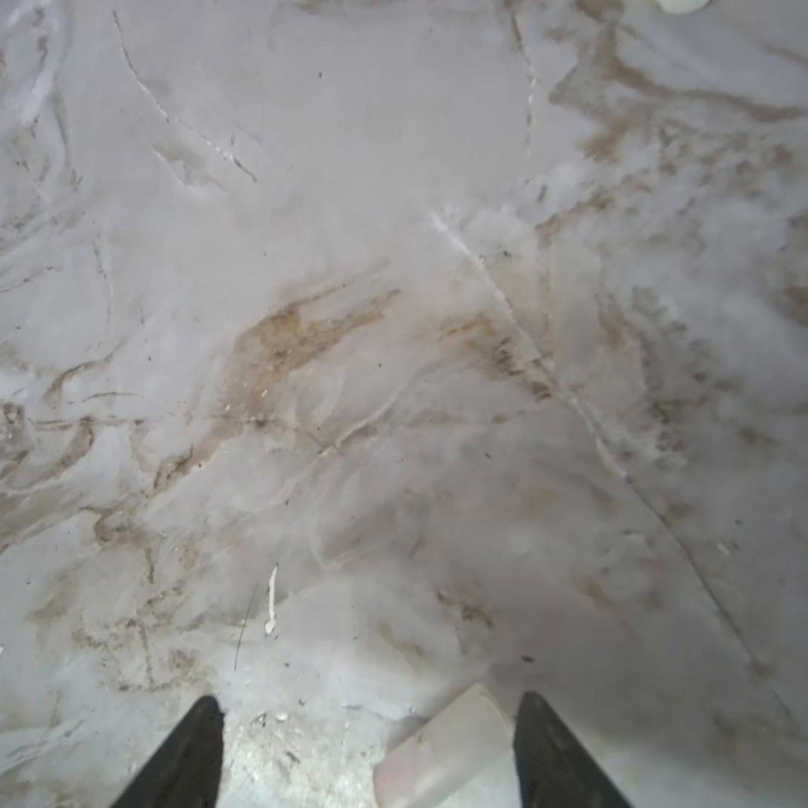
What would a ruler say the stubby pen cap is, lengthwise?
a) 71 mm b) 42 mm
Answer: b
